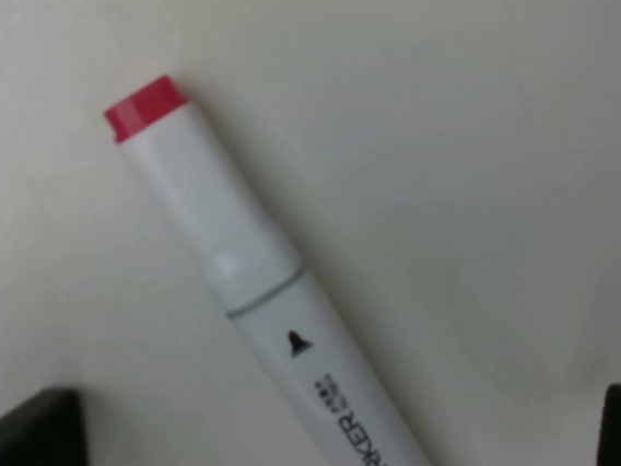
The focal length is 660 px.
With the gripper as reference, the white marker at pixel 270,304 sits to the left.
